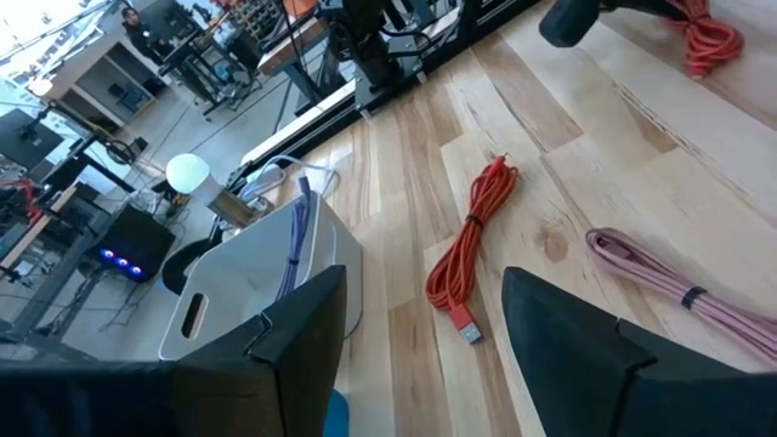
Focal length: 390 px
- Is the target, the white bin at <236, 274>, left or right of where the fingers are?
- Left
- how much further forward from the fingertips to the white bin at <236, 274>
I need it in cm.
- 32.9 cm
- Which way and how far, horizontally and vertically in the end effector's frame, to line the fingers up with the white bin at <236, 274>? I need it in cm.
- Left 20.0 cm, down 16.8 cm
